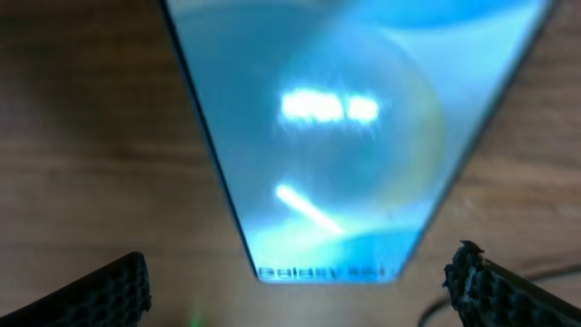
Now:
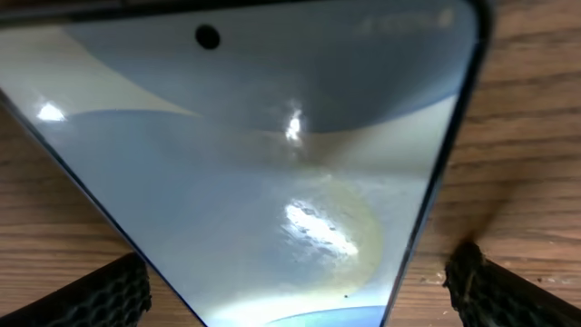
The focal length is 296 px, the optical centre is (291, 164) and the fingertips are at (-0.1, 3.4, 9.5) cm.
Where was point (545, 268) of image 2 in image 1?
[562, 197]
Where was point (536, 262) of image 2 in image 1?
[556, 190]
